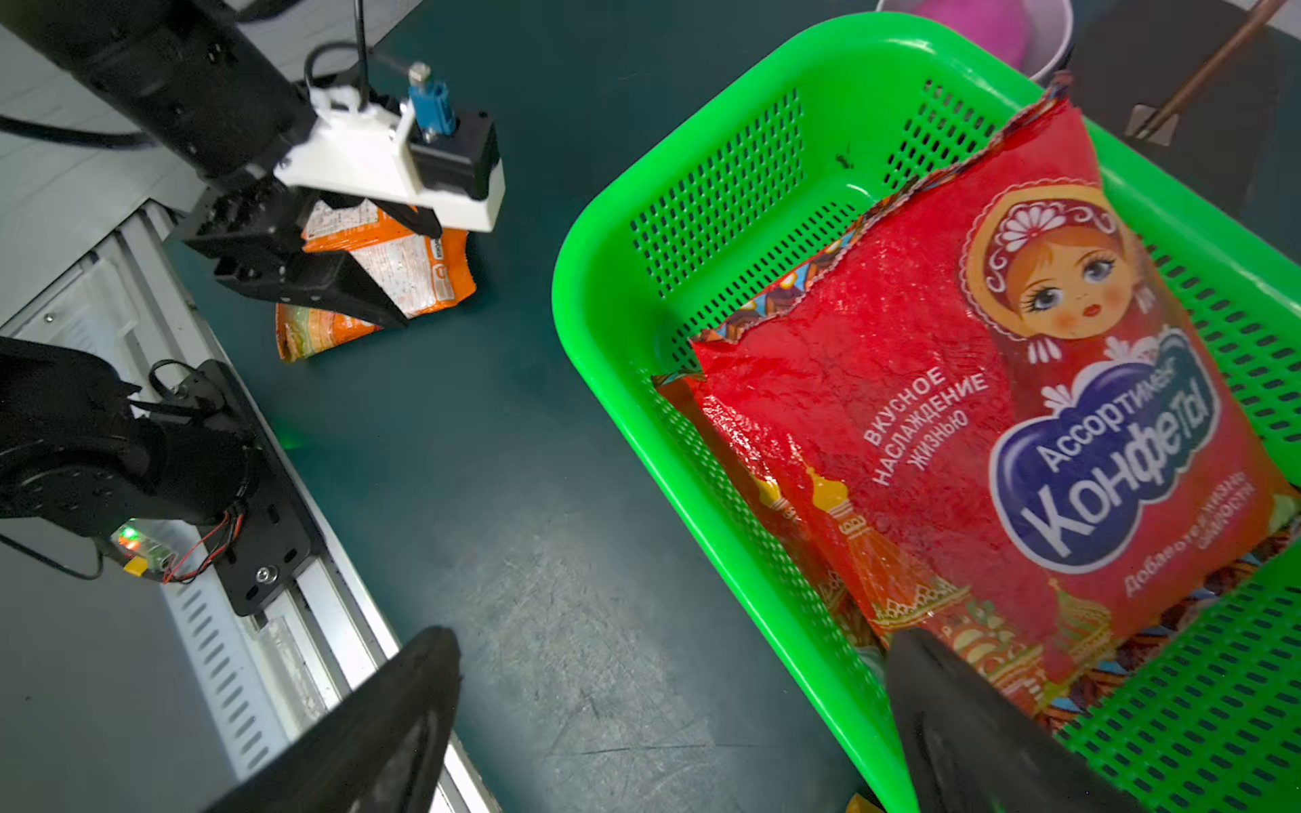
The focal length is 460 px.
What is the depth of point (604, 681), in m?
0.287
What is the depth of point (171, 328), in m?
0.422
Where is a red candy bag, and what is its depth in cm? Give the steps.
Location: (969, 387)
Edges: (824, 556), (1176, 300)
Size in the image = √((1176 − 824)² + (556 − 300)²) = 435 px
Real size ≈ 19.1 cm
Distance from the camera = focal length × real size / size in the image = 460 × 19.1 / 435 = 20.2 cm
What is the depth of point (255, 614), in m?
0.336
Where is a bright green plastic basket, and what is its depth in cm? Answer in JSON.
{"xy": [878, 97], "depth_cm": 28.8}
